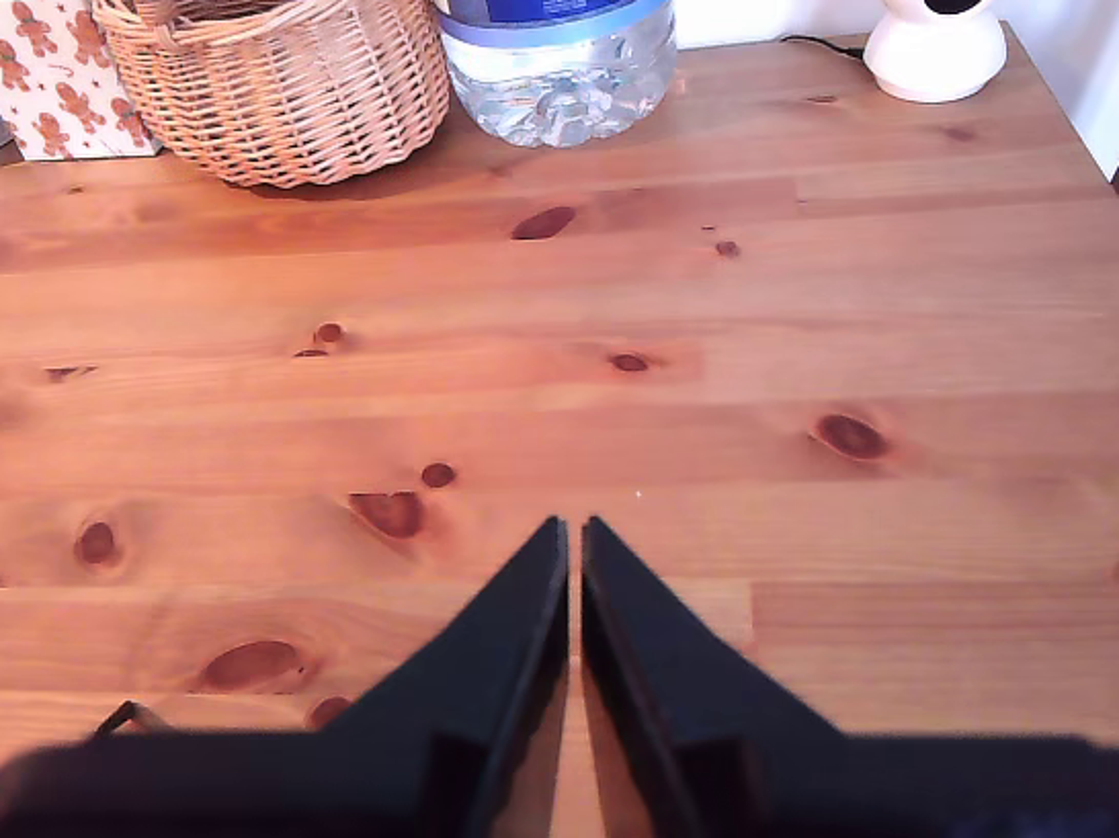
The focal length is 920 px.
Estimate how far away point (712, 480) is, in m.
0.387
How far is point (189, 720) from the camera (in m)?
0.339
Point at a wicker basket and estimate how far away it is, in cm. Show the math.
Position in the image: (271, 50)
Edges: (99, 25), (431, 11)
Span in pixels = √((431 - 99)² + (25 - 11)²) = 332 px
Physical span ≈ 20.4 cm
Depth = focal length · physical span / span in pixels = 920 · 20.4 / 332 = 56.5 cm
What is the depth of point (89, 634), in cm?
37.5
